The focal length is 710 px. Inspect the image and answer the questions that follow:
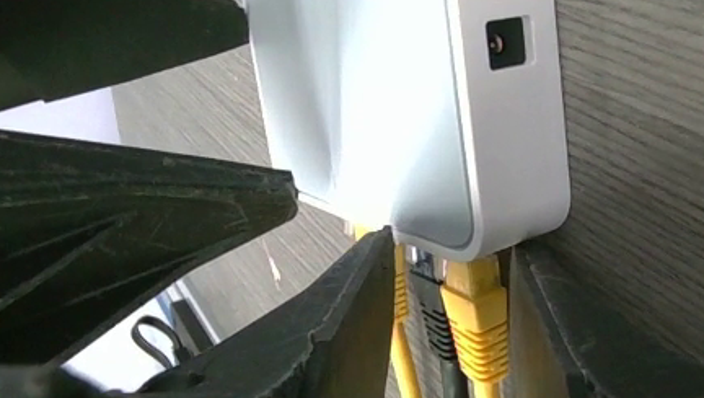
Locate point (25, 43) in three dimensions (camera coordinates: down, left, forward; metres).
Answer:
(-0.040, 0.082, 0.191)

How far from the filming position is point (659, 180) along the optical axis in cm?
11.2

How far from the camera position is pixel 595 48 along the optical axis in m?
0.117

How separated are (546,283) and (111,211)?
0.285 feet

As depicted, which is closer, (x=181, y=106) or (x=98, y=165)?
(x=98, y=165)

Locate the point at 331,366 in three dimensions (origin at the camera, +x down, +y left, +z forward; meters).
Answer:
(0.021, 0.002, 0.090)

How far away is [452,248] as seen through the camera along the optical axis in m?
0.133

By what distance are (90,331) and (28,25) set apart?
8.0 cm

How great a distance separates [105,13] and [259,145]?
0.356ft

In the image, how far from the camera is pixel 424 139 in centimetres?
13.1

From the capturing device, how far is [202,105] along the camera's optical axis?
0.352 metres

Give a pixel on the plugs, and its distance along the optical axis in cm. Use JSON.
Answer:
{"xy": [476, 310], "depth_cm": 14.6}

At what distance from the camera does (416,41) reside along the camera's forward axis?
12.5 centimetres

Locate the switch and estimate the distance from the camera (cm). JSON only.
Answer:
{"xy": [418, 57], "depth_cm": 12.6}

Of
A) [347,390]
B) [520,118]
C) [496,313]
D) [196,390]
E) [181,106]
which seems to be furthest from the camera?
[181,106]

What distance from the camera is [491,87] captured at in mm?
119

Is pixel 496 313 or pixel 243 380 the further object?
pixel 496 313

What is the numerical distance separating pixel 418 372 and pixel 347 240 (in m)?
0.050

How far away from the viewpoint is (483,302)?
0.479 ft
